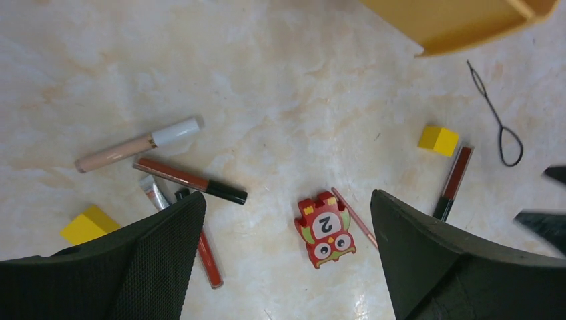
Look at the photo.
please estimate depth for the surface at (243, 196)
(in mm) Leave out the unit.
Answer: 271
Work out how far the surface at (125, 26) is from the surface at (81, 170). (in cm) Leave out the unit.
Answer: 12.6
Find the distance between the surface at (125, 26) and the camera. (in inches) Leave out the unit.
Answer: 9.4
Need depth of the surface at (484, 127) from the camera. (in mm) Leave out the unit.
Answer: 336
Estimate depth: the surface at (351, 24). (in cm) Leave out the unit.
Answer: 28.1
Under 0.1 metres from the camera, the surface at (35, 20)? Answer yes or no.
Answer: No.
